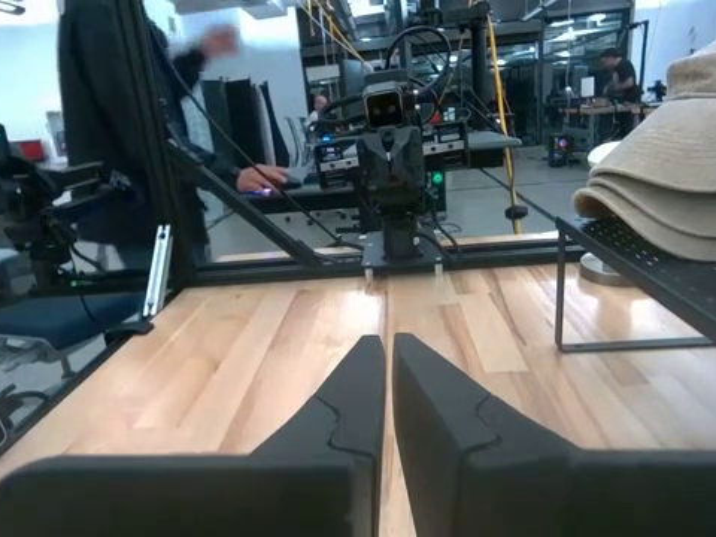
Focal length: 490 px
Prompt: How much distance separates the camera from point (540, 81)?
Response: The camera is 4.23 m from point (540, 81).

Prompt: How much distance separates the camera from point (373, 254)?
Response: The camera is 0.79 m from point (373, 254).

Prompt: How much distance separates the camera from point (288, 73)?
Response: The camera is 3.85 m from point (288, 73).

Prompt: How much distance separates the camera from point (360, 396)?
Response: The camera is 0.07 m from point (360, 396).

Prompt: How much distance separates the camera from point (616, 346)?
Response: The camera is 0.49 m from point (616, 346).

